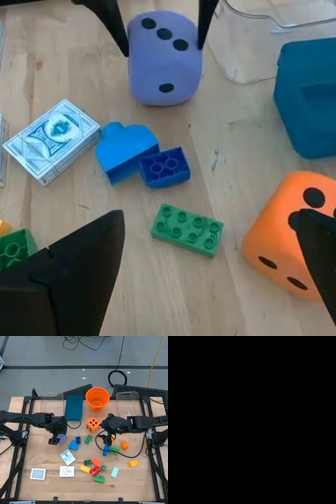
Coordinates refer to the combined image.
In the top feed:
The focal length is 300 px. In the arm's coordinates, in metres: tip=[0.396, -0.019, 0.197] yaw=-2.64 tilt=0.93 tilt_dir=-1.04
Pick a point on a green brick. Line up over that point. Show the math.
Green brick: at (188, 229)
Spot straight below the gripper: (201, 306)
Error right in the image ≈ -0.011 m
Error up in the image ≈ 0.064 m
Image right, in the arm's axes = (cos(yaw), sin(yaw)) = (cos(-2.64), sin(-2.64)) = (-0.877, -0.481)
Image up, in the arm's axes = (-sin(yaw), cos(yaw)) = (0.481, -0.877)
Move = error right × image right + error up × image up = -0.011 × (-0.877, -0.481) + 0.064 × (0.481, -0.877) = (0.040, -0.051) m
New position = tip + move = (0.396, -0.019) + (0.040, -0.051) = (0.436, -0.070) m
Length of the move = √(0.040² + (-0.051)²) = 0.065 m
Lined up already (within 0.02 m)? 0.065 ≥ 0.02, so no
